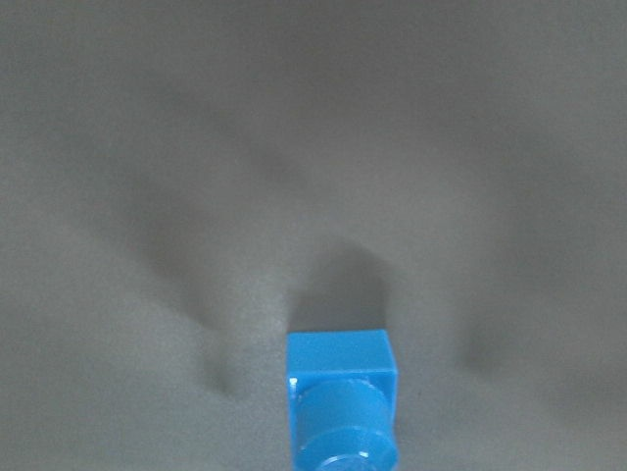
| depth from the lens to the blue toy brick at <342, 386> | 5.1in |
